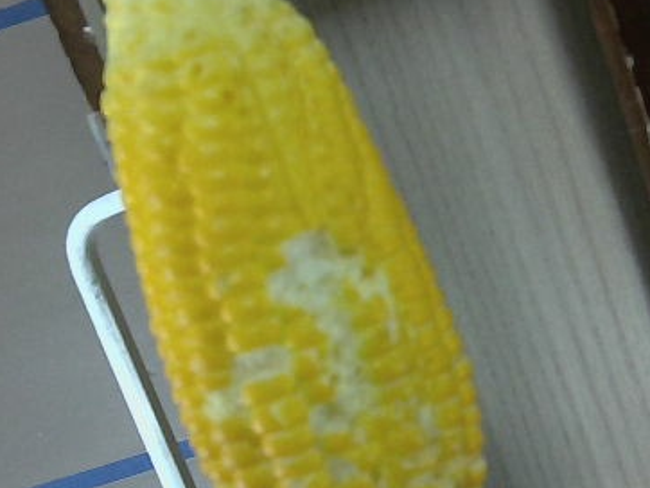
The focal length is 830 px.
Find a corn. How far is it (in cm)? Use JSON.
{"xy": [298, 402], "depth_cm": 12.1}
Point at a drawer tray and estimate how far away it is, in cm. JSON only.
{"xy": [568, 296], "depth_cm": 31.2}
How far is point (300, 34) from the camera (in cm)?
13.3
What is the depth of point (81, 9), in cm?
23.5
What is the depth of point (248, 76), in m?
0.13
